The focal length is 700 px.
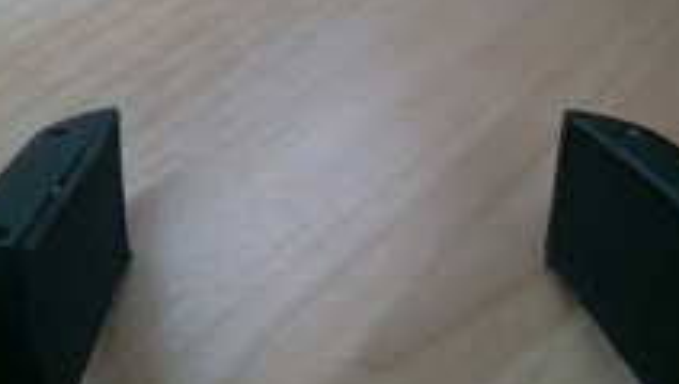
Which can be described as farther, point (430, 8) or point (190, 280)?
point (430, 8)

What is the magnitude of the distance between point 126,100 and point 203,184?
0.02m

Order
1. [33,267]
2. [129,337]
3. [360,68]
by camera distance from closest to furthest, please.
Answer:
[33,267] < [129,337] < [360,68]

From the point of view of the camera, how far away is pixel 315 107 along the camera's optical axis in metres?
0.12

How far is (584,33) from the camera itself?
0.439ft

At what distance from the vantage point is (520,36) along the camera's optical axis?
13.2 centimetres

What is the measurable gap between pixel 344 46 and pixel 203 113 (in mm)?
29

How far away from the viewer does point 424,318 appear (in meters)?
0.11

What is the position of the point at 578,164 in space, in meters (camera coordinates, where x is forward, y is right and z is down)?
(0.090, 0.030, -0.004)

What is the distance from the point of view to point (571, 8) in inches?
5.36

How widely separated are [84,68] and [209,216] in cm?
3.7

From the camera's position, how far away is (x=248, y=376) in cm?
10.3

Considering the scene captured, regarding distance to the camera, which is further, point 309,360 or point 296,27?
point 296,27

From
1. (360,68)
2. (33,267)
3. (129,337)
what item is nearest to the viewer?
(33,267)

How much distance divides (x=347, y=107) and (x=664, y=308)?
0.06m

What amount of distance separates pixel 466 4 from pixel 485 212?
4.3cm

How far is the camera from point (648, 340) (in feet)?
0.26

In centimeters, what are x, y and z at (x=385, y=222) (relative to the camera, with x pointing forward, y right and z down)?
(11.5, 0.7, 0.5)

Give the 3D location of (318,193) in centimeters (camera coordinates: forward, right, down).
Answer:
(11.6, -0.4, 0.0)

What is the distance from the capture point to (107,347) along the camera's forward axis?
0.338 ft

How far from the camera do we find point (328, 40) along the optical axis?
12.8 cm

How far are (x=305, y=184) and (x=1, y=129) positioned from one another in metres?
0.05
